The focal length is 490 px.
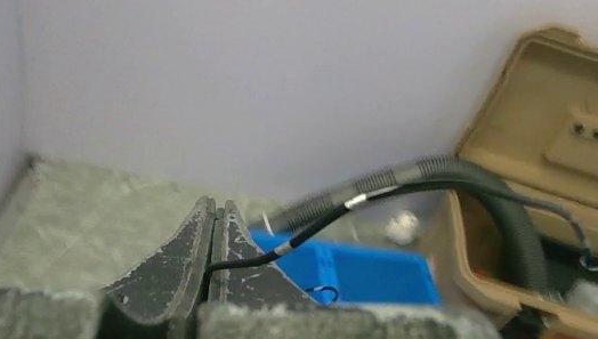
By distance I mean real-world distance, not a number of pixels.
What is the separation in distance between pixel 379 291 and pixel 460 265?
0.423 ft

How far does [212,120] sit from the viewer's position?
2.581 feet

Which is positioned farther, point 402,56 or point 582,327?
point 402,56

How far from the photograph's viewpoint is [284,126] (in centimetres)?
79.9

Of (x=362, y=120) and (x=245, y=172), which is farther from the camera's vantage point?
(x=245, y=172)

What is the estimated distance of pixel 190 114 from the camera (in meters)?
0.78

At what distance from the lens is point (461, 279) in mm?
638

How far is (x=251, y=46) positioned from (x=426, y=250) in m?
0.42

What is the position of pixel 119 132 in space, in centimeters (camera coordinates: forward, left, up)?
(79.3, 30.1, 6.1)

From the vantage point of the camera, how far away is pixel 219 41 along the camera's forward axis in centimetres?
70.4

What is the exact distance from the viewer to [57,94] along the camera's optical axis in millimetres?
743

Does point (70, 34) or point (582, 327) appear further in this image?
point (70, 34)

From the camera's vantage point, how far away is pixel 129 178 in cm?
82.6

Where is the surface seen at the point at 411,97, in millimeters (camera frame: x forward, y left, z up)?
(776, -169, 111)

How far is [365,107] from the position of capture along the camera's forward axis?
30.89 inches

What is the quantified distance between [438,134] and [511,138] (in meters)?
0.11

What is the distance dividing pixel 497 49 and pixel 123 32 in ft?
1.76
